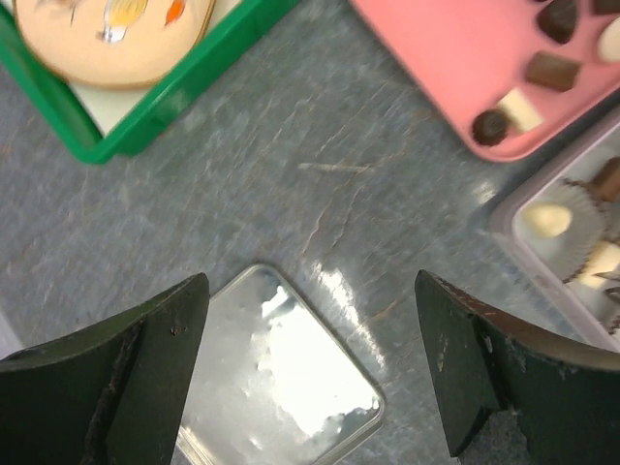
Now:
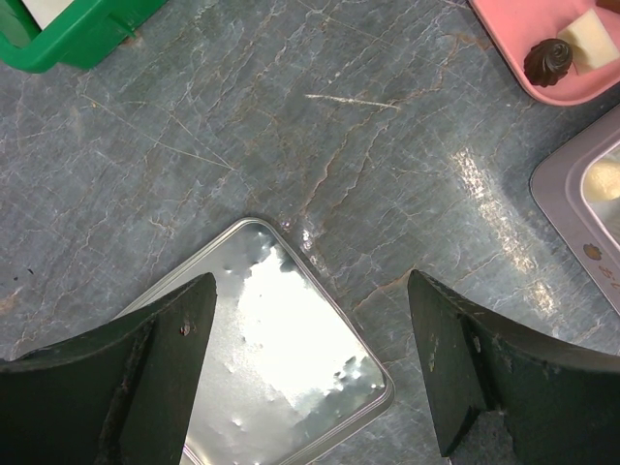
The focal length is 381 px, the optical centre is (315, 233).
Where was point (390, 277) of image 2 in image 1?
[376, 309]
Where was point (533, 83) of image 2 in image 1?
[480, 145]
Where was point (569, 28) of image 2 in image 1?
[502, 101]
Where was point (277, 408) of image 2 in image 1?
[287, 427]
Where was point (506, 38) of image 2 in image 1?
[454, 111]
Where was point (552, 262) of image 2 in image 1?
[516, 291]
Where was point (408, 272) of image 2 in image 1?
[391, 304]
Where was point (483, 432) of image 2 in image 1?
on the gripper
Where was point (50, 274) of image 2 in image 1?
[103, 316]
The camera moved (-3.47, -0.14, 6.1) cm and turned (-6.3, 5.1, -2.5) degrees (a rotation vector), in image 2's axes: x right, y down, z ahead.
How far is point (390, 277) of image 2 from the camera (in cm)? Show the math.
Match in image 1: (376, 309)
Lens distortion: small
Corrected for the turn = (376, 309) rotated by (6.3, -5.1, 2.5) degrees = (339, 267)
Parallax in x = 339 - 390 = -51 px
Pixels from centre = 339 - 315 = 24 px
Depth = (focal length × move right - pixels from centre × move ahead) / parallax = (381 × (-3.47) - 24 × 6.1) / (-51) = (-1322.07 - 146.4) / (-51) = -1468.47 / (-51) = 28.8 cm
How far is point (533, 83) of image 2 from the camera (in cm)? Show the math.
Match in image 1: (480, 145)
Lens distortion: small
Corrected for the turn = (480, 145) rotated by (6.3, -5.1, 2.5) degrees = (450, 110)
Parallax in x = 450 - 533 = -83 px
Pixels from centre = 450 - 315 = 135 px
Depth = (focal length × move right - pixels from centre × move ahead) / parallax = (381 × (-3.47) - 135 × 6.1) / (-83) = (-1322.07 - 823.5) / (-83) = -2145.57 / (-83) = 25.9 cm
